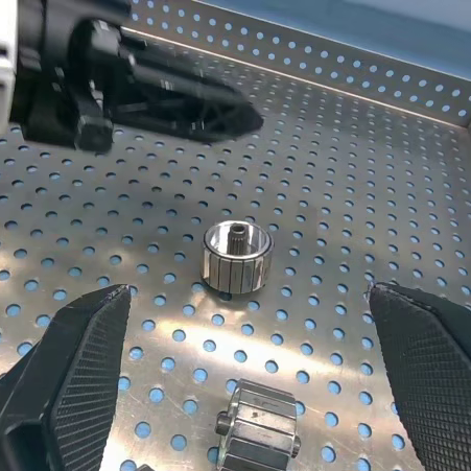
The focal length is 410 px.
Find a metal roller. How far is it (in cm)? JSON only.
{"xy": [236, 245], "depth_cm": 21.5}
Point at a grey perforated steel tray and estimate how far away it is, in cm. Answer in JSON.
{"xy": [0, 229], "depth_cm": 23.0}
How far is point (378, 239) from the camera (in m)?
0.28
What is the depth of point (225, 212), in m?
0.27
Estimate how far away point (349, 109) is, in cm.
38.8
